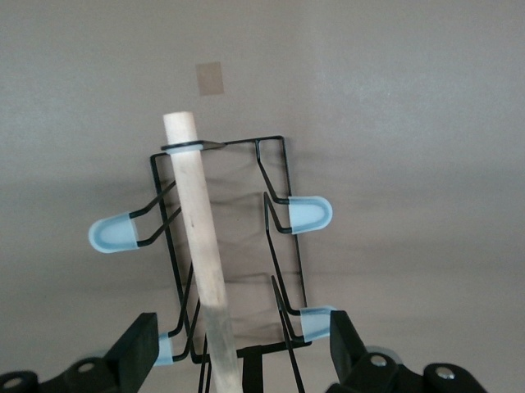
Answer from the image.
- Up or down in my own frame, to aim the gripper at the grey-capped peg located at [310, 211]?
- Move the gripper up.
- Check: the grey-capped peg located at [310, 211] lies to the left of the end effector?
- No
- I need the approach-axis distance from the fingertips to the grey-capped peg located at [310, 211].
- It's 0.021 m.
